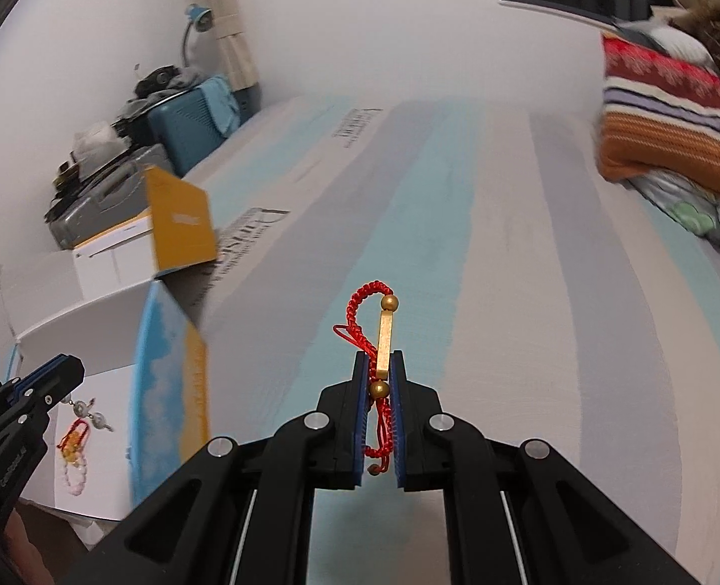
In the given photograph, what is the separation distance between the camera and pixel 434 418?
0.075m

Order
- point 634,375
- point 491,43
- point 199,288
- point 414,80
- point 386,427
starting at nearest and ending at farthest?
point 386,427, point 634,375, point 199,288, point 491,43, point 414,80

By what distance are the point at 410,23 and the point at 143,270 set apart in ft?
3.444

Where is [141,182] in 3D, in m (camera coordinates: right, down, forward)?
(-0.682, -0.331, 0.730)

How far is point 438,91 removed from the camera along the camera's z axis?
2.867 feet

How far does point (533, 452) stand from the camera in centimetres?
5.7

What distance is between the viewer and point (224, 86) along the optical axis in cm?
89.5

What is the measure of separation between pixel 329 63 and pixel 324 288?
984 millimetres

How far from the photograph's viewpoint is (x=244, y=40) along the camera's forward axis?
2.791 feet

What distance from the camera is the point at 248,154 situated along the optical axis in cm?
79.0

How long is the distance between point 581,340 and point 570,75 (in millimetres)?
960

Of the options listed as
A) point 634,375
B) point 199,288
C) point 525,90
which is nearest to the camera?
point 634,375

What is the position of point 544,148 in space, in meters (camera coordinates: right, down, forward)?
(0.476, -0.379, 0.637)

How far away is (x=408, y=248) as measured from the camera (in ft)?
1.429

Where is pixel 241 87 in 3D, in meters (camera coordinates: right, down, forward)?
(-0.481, -0.790, 0.943)

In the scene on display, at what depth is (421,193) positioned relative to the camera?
0.547 meters

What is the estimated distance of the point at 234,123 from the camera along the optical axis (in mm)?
1008

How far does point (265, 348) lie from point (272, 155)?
0.631 metres

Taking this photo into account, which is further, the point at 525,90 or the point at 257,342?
the point at 525,90

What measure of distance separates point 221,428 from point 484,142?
80.1cm

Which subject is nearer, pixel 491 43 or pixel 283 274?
pixel 283 274

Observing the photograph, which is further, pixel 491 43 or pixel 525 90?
pixel 525 90

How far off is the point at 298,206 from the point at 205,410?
40.7 cm
